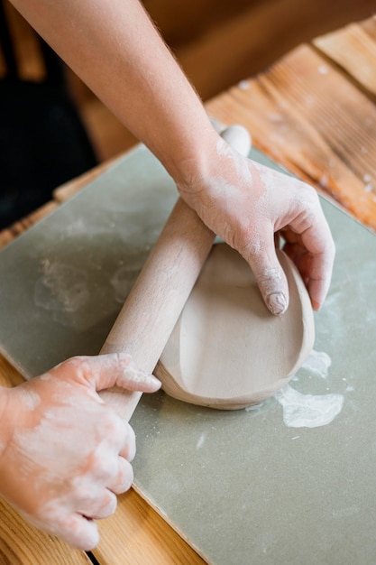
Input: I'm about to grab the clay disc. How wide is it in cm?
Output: around 15.2 centimetres
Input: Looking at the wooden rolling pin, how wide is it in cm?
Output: around 4.6 centimetres
